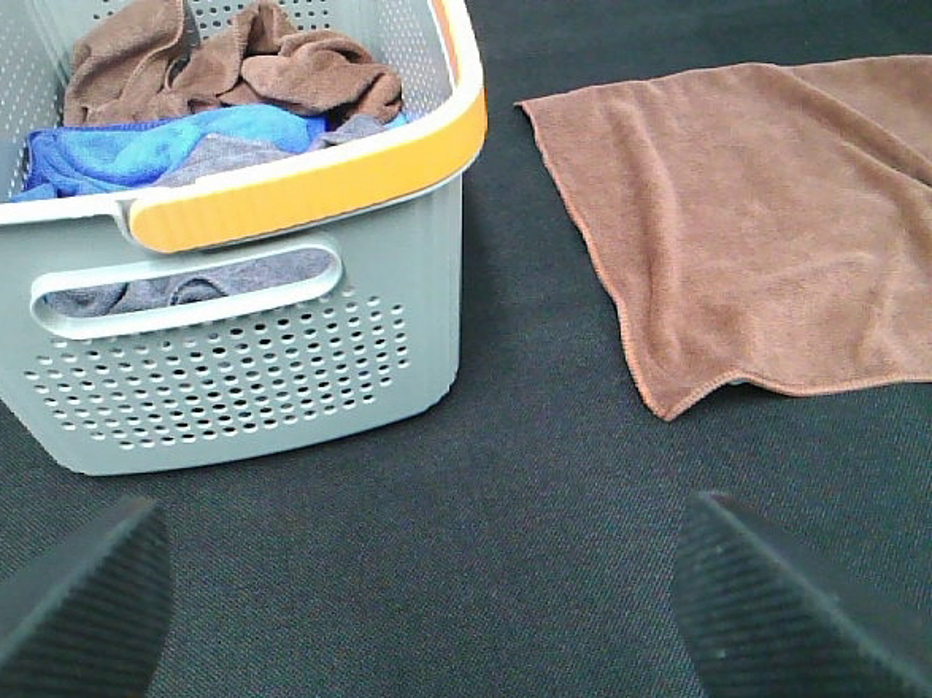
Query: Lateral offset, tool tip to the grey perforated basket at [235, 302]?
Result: 7.5 centimetres to the left
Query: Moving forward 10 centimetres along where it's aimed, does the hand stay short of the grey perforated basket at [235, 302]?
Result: yes
